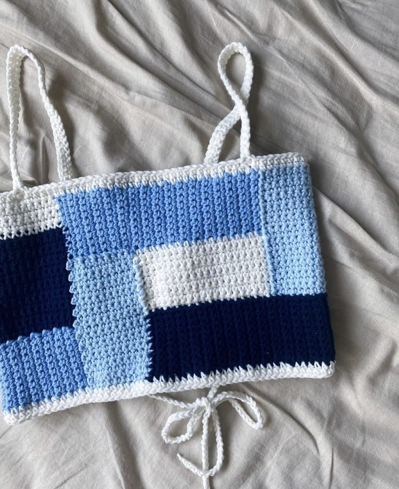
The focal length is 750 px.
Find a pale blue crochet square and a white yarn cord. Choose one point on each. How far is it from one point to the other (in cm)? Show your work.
Pale blue crochet square: pixel (110, 320), depth ≈ 76.5 cm
White yarn cord: pixel (49, 108), depth ≈ 78.3 cm
Difference across the image ≈ 22.8 cm
Depth difference = 78.3 - 76.5 = 1.8 cm
Straight-line distance = sqrt(difference across the image^2 + depth difference^2) = sqrt(22.8^2 + 1.8^2) = 22.9 cm
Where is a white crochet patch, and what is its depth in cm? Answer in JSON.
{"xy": [204, 271], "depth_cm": 76.7}
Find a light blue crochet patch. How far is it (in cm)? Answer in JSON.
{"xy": [161, 213], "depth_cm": 76.6}
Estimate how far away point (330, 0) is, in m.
0.80
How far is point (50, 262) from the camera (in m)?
0.76
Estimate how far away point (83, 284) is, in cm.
76.1
